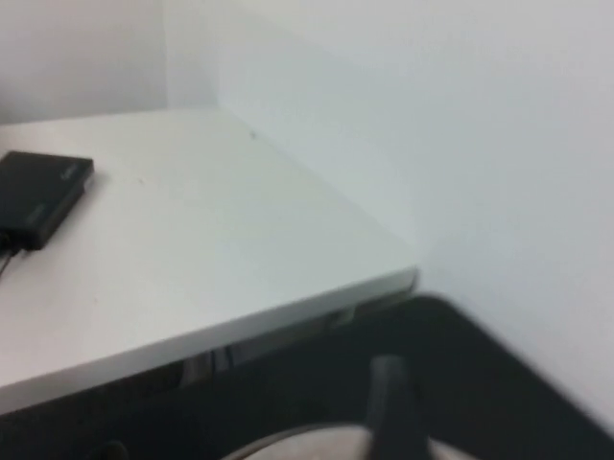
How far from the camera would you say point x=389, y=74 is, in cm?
57.6cm

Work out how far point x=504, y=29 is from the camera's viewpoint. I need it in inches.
18.0in

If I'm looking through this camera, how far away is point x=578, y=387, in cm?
48.0cm

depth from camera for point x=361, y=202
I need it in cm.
66.6cm

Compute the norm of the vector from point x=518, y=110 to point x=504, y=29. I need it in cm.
6.4cm

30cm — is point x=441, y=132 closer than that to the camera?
no

